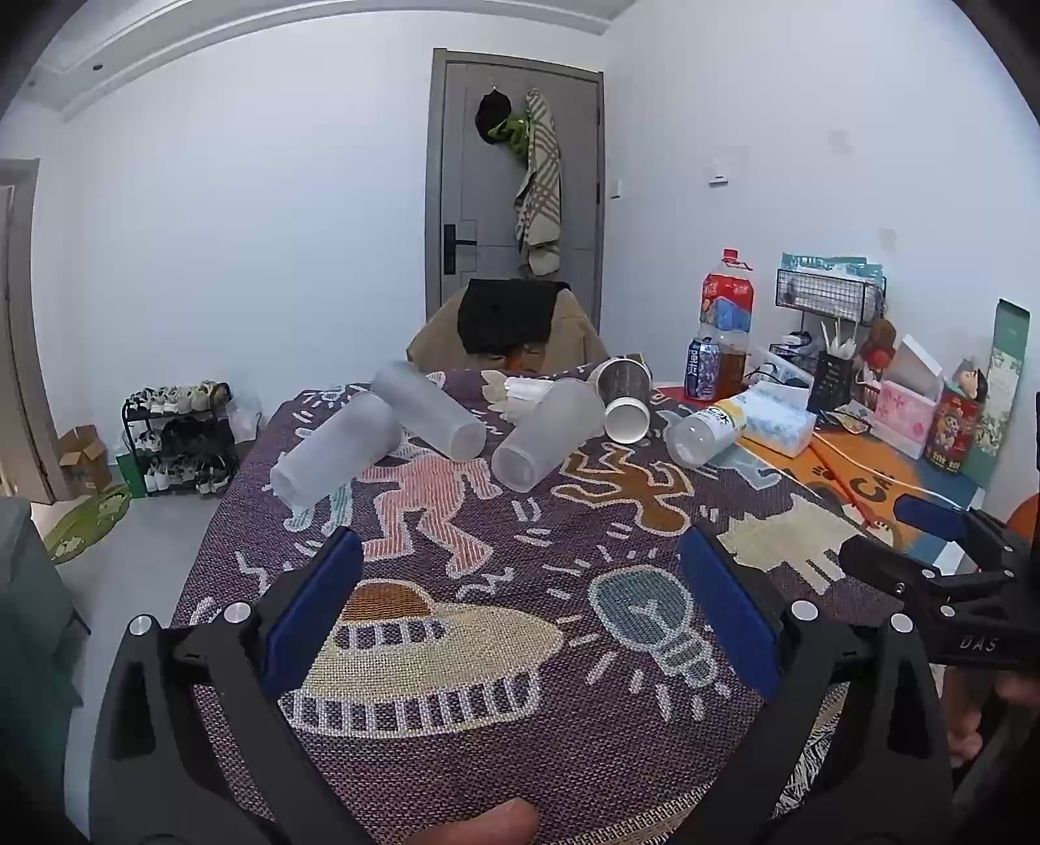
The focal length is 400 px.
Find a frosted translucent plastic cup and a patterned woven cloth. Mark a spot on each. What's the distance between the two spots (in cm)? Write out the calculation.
Frosted translucent plastic cup: at (424, 409), depth ≈ 49.6 cm
Patterned woven cloth: at (528, 647), depth ≈ 23.8 cm
Difference across the image ≈ 20.8 cm
Depth difference = 49.6 − 23.8 = 25.8 cm
Distance = √(difference across the image² + depth difference²) = √(20.8² + 25.8²) = 33.1 cm
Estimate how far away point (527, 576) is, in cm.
30.0
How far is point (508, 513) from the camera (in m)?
0.39
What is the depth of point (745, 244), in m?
1.04
